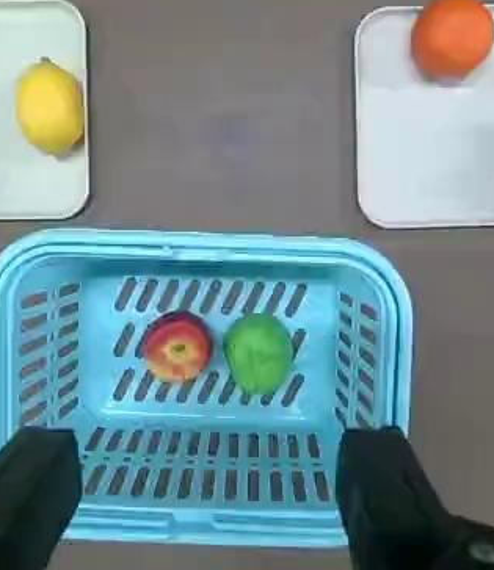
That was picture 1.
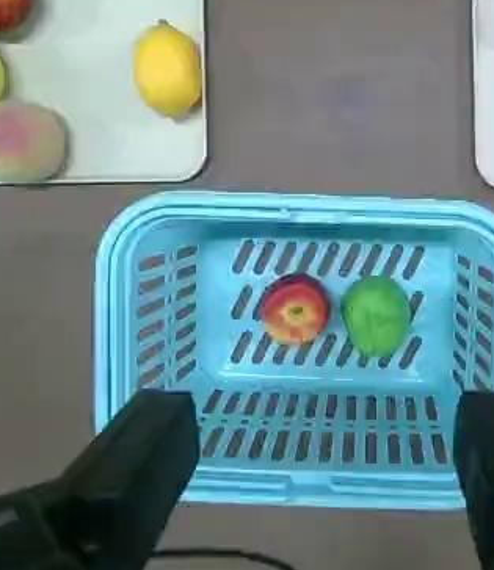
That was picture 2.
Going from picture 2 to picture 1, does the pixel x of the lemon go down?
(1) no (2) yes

(2) yes

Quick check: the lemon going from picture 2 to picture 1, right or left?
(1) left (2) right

(1) left

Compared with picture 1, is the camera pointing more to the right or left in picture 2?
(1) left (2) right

(1) left

